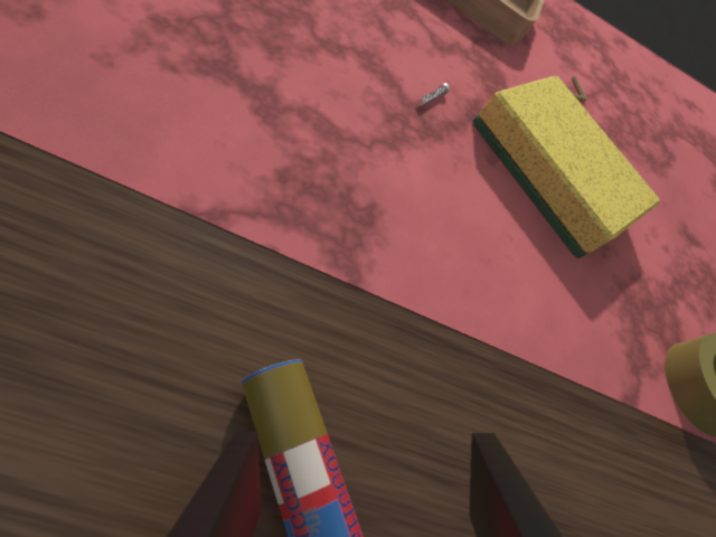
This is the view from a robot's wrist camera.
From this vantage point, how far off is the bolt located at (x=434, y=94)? It's about 26.7 cm away.
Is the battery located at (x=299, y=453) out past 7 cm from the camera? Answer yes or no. yes
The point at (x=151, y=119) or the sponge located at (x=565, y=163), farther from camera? The farther one is the sponge located at (x=565, y=163).
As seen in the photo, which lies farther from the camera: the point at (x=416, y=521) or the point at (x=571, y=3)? the point at (x=571, y=3)
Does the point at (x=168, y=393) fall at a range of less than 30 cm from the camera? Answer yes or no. yes
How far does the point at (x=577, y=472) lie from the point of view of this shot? 19.8 cm from the camera.
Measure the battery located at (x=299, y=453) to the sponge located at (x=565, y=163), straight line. Looks like 20.6 cm.
